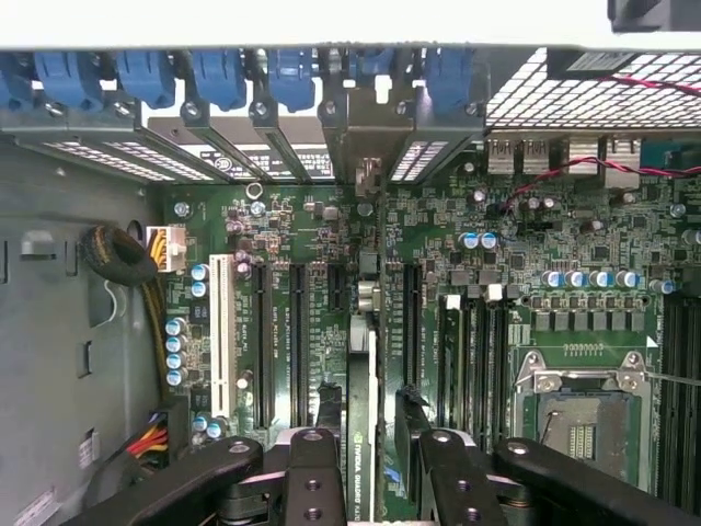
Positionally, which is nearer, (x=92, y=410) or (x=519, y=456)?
(x=519, y=456)

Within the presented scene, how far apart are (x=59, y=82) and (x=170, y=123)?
2.9 centimetres

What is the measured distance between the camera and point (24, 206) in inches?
5.77

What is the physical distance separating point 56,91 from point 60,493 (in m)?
0.15

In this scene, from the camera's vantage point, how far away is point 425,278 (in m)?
0.24

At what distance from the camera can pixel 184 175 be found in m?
0.21

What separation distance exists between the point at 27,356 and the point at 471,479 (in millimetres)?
151

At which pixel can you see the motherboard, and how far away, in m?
[571,241], 0.235 m

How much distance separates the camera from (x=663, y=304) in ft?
0.77

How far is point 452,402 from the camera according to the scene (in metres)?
0.24

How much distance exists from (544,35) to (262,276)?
0.18m

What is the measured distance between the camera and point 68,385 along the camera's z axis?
0.17 m

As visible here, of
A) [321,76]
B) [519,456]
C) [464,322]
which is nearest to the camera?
[519,456]

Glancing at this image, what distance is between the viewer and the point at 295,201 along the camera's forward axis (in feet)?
0.77

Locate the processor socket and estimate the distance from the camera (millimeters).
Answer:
(579, 411), 236 millimeters

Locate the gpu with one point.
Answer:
[365,423]

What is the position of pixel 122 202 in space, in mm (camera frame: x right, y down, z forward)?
(-110, -32, 207)

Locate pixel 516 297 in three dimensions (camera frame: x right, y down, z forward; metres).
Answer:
(0.085, 0.015, 0.219)

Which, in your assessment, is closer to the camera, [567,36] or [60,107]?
[567,36]

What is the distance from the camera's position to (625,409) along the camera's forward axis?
23.6cm
